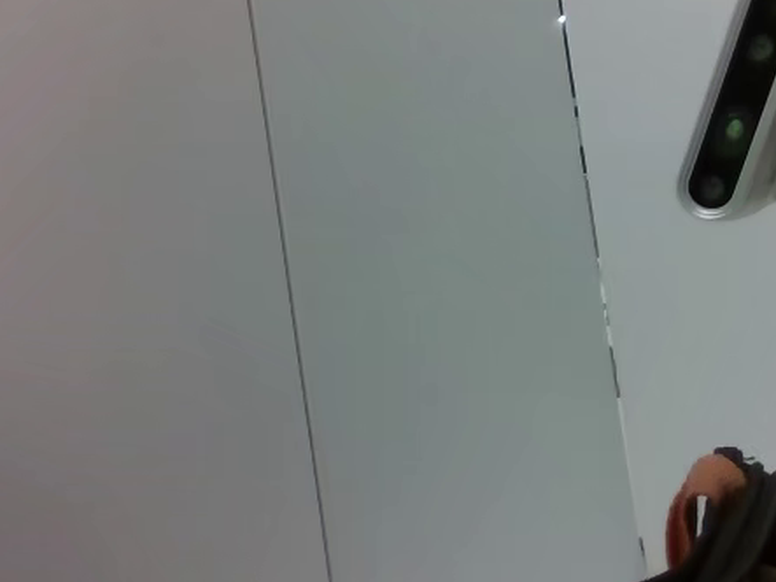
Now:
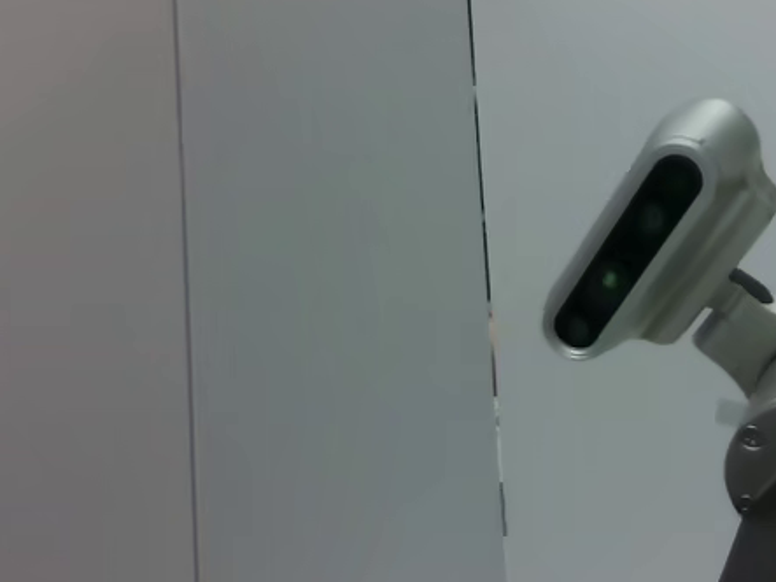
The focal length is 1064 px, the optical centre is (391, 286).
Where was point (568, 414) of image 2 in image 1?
[675, 272]
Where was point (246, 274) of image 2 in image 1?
[332, 152]
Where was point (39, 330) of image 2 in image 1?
[137, 216]
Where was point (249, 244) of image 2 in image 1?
[332, 122]
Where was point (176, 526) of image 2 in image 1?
[289, 398]
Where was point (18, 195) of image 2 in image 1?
[101, 87]
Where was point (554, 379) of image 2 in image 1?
[658, 238]
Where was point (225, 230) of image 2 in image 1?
[306, 110]
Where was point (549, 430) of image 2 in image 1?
[656, 290]
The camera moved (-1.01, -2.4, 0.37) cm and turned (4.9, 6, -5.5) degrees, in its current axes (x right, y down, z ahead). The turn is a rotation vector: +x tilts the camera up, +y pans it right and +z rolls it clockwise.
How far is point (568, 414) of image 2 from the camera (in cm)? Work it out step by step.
In image 1: (675, 272)
Lens distortion: small
Without the rotation = (675, 272) rotated by (-4.9, -6, 5.5) degrees = (555, 384)
Shift in y = 384 − 414 = -30 px
Pixels from centre = 384 − 286 = 98 px
Depth = (focal length × move down − pixels from centre × move ahead) / shift = (1064 × (-2.4) − 98 × 0.37) / (-30) = (-2553.6 − 36.26) / (-30) = -2589.86 / (-30) = 86.3 cm
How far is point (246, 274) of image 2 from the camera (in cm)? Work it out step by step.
In image 1: (332, 152)
Lens distortion: small
Without the rotation = (332, 152) rotated by (-4.9, -6, 5.5) degrees = (229, 232)
Shift in y = 232 − 274 = -42 px
Pixels from centre = 232 − 286 = -54 px
Depth = (focal length × move down − pixels from centre × move ahead) / shift = (1064 × (-2.4) − (-54) × 0.37) / (-42) = (-2553.6 − (-19.98)) / (-42) = -2533.62 / (-42) = 60.3 cm
